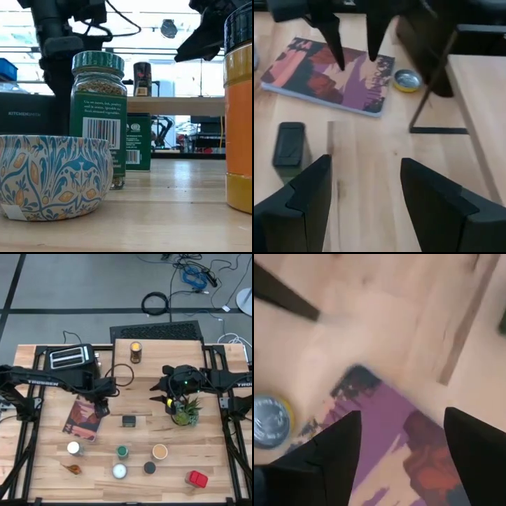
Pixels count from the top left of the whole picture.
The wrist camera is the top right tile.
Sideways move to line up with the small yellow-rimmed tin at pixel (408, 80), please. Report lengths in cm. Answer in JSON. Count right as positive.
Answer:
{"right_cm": 10.2}
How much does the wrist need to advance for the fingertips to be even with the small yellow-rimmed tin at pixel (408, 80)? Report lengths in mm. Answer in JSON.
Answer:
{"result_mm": 329}
